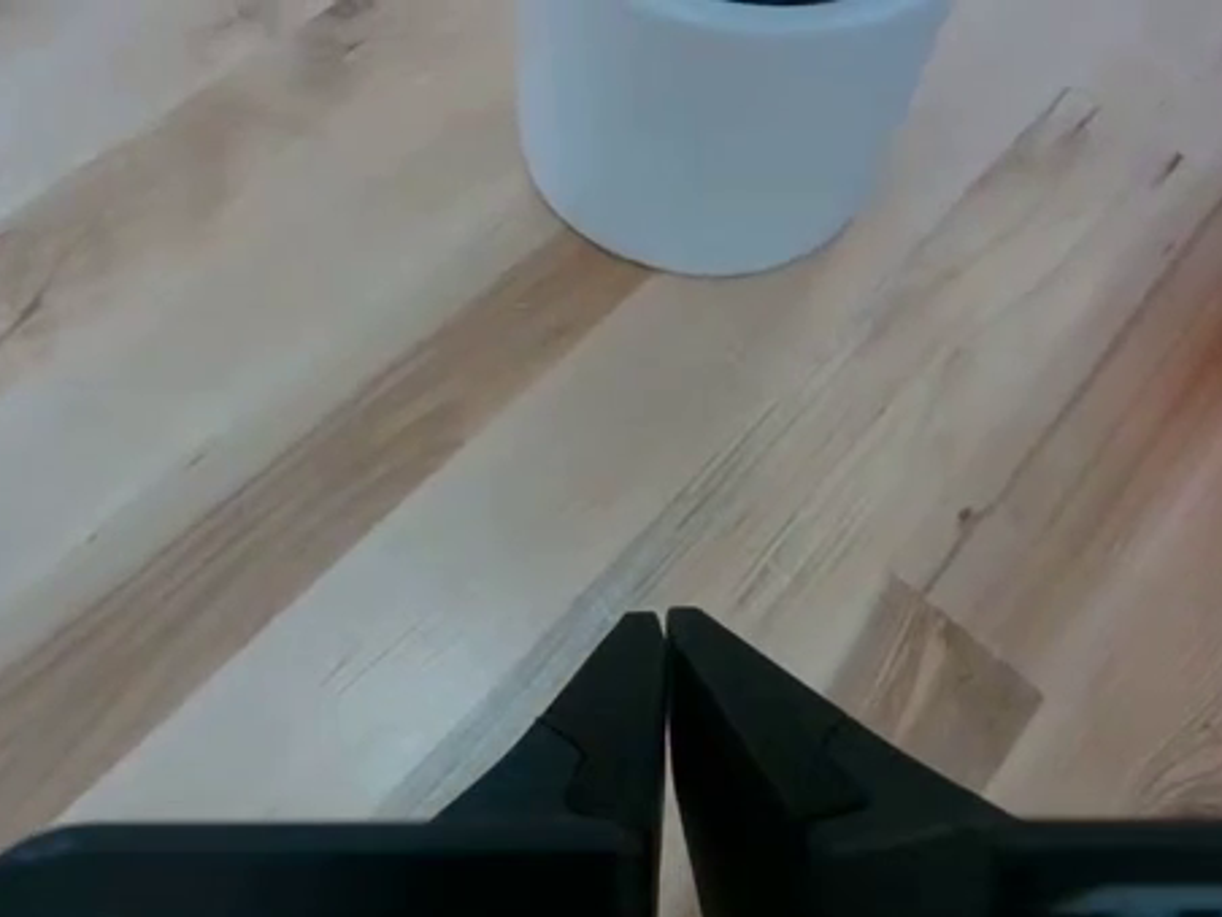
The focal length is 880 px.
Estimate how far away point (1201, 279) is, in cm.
23.0
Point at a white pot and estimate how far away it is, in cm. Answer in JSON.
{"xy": [715, 109], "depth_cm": 17.6}
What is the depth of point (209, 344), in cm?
20.8
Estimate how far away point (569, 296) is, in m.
0.218
